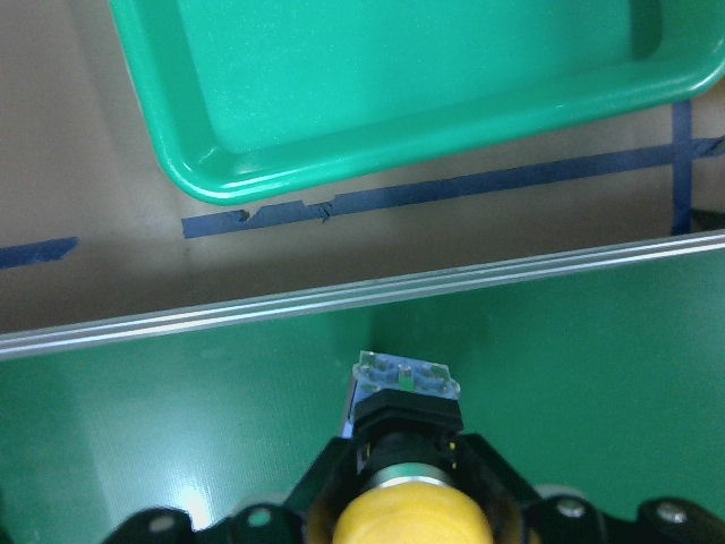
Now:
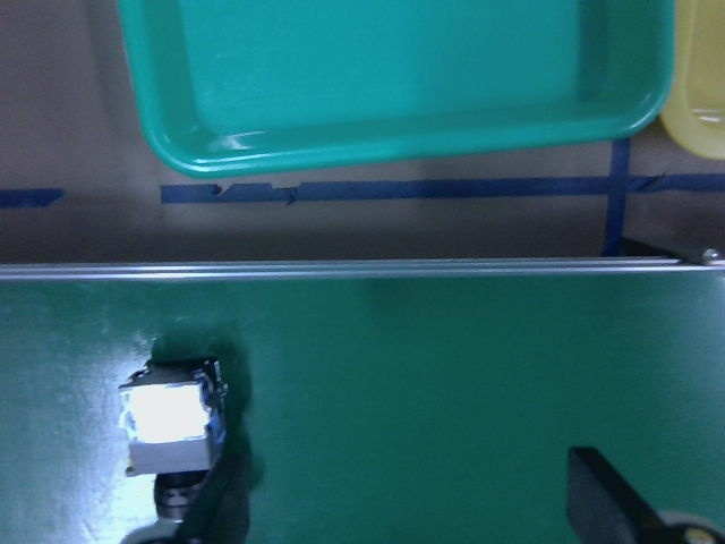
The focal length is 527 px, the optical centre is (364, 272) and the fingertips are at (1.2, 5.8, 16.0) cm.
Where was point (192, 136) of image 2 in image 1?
[212, 160]
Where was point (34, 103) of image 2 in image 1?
[35, 150]
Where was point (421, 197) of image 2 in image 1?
[469, 194]
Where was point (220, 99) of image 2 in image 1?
[237, 114]
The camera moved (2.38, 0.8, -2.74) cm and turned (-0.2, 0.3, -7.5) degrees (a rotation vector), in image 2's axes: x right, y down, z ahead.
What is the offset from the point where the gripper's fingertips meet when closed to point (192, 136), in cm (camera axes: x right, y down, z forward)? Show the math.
In image 1: (212, 160)
Lens distortion: small
Corrected for the turn = (212, 160) rotated by (0.2, -0.3, 7.5) degrees = (225, 139)
Parallax in x = 225 − 192 = 33 px
Pixels from centre = 225 − 364 = -139 px
Depth = (focal length × move right − pixels from centre × move ahead) ÷ parallax = (527 × 2.38 − (-139) × (-2.74)) ÷ 33 = (1254.26 − 380.86) ÷ 33 = 873.4 ÷ 33 = 26.5 cm
Right of the camera = (x − centre x) × depth ÷ focal length = (192 − 364) × 26.5 ÷ 527 = -8.6 cm
Down from the camera = (y − centre y) × depth ÷ focal length = (136 − 272) × 26.5 ÷ 527 = -6.8 cm
From the fingertips = (right, down, depth) − fingertips = (-8.6, -6.8, 26.5) − (1.2, 5.8, 16.0) = (-9.8, -12.6, 10.5) cm
If I closed now, would that point be between the fingertips? no
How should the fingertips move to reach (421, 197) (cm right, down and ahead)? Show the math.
In image 1: (469, 194)
Lens distortion: small
Corrected for the turn = (469, 194) rotated by (0.2, -0.3, 7.5) degrees = (476, 206)
Parallax in x = 476 − 421 = 55 px
Pixels from centre = 476 − 364 = 112 px
Depth = (focal length × move right − pixels from centre × move ahead) ÷ parallax = (527 × 2.38 − 112 × (-2.74)) ÷ 55 = (1254.26 − (-306.88)) ÷ 55 = 1561.14 ÷ 55 = 28.4 cm
Right of the camera = (x − centre x) × depth ÷ focal length = (421 − 364) × 28.4 ÷ 527 = 3.1 cm
Down from the camera = (y − centre y) × depth ÷ focal length = (197 − 272) × 28.4 ÷ 527 = -4.0 cm
From the fingertips = (right, down, depth) − fingertips = (3.1, -4.0, 28.4) − (1.2, 5.8, 16.0) = (1.9, -9.8, 12.4) cm
If I closed now, would that point be between the fingertips? no
